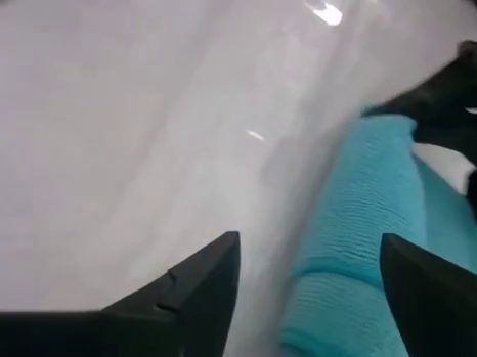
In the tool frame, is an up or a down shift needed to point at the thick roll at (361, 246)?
down
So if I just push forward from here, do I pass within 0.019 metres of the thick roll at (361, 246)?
no
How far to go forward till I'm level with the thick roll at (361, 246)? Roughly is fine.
about 3 centimetres
